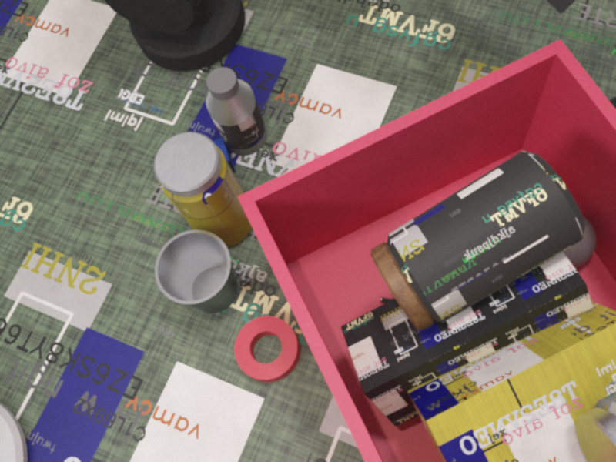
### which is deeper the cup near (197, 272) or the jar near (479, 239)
cup

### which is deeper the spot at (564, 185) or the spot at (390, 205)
spot at (390, 205)

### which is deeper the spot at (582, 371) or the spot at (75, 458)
spot at (75, 458)

